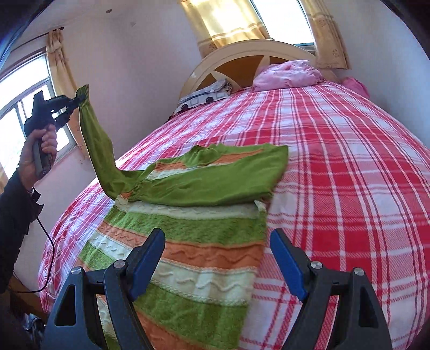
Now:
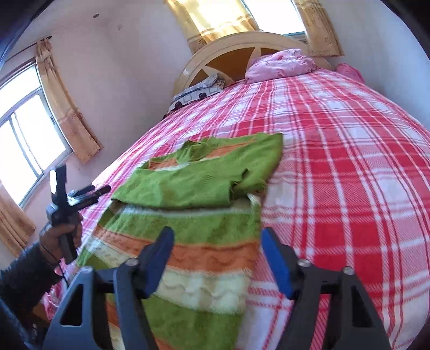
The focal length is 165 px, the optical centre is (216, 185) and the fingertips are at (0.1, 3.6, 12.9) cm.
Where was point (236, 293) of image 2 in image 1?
[243, 287]
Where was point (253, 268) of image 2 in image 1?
[258, 266]
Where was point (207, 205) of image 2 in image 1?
[215, 207]
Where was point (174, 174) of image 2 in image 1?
[183, 177]
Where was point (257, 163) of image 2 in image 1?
[264, 173]
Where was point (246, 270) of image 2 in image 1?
[252, 268]
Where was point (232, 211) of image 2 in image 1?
[239, 215]
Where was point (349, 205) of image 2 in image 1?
[344, 215]
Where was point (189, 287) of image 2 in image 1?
[199, 282]
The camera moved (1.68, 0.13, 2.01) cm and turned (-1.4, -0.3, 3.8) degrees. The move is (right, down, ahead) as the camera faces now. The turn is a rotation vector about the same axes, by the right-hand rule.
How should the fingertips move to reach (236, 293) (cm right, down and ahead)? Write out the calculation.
Same point in image 1: (243, 287)
Lens distortion: too large to triangulate
Estimated depth ≈ 12.1 cm
Right of the camera ≈ 1.7 cm
Down from the camera ≈ 9.4 cm
From the fingertips = (right, down, depth) − fingertips = (1.7, 9.4, 12.1) − (0.1, 3.6, 12.9) = (1.6, 5.8, -0.8) cm
Would the fingertips close on that exact spot? no
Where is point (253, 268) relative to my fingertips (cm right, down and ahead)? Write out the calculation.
Same point in image 1: (258, 266)
Lens distortion: too large to triangulate
Estimated depth ≈ 13.9 cm
Right of the camera ≈ 3.5 cm
Down from the camera ≈ 7.9 cm
From the fingertips = (right, down, depth) − fingertips = (3.5, 7.9, 13.9) − (0.1, 3.6, 12.9) = (3.4, 4.3, 1.0) cm
Would the fingertips close on that exact spot? no
